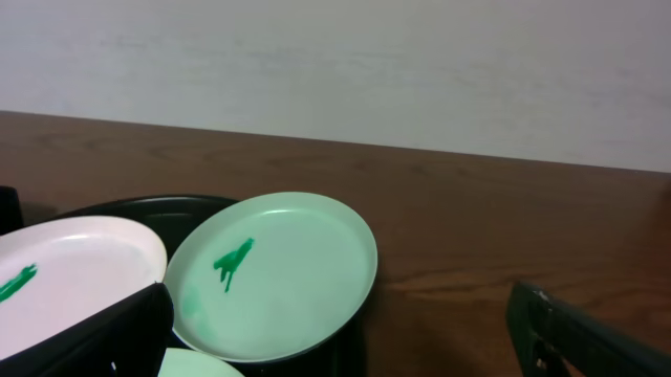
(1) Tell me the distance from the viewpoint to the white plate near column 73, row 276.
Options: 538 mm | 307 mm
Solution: 307 mm
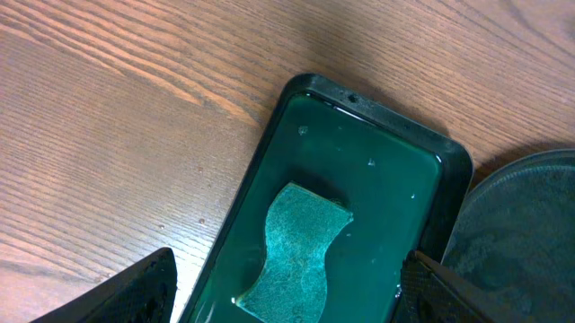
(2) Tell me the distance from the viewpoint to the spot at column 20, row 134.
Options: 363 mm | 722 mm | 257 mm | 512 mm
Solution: 257 mm
